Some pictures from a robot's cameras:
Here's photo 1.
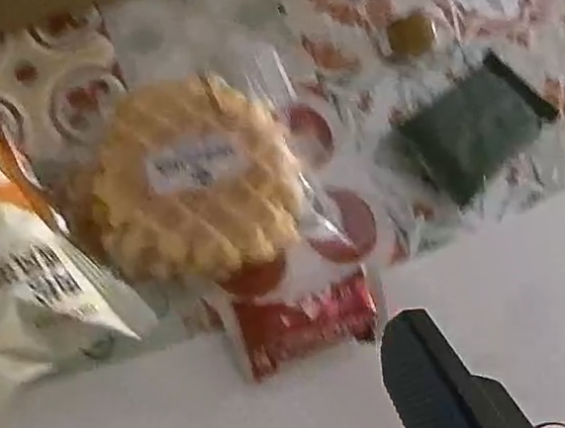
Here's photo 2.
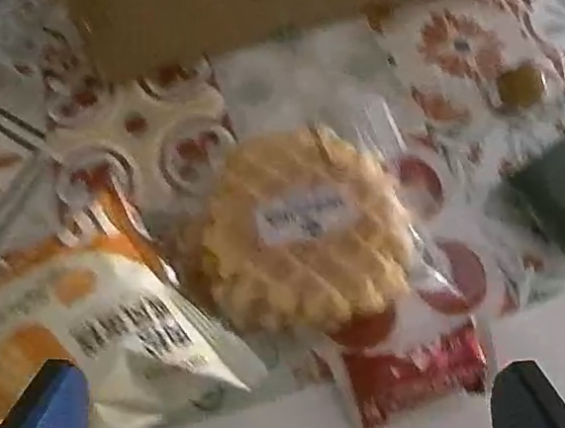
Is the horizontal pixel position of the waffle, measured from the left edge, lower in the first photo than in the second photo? Yes.
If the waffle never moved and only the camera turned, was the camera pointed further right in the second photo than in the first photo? No.
